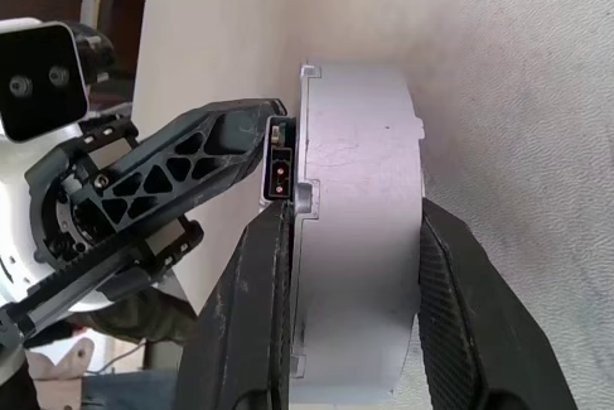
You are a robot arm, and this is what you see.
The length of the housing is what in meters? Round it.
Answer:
Approximately 0.07 m.
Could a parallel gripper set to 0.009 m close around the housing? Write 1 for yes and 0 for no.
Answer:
0
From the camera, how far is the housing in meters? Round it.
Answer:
Approximately 0.09 m.
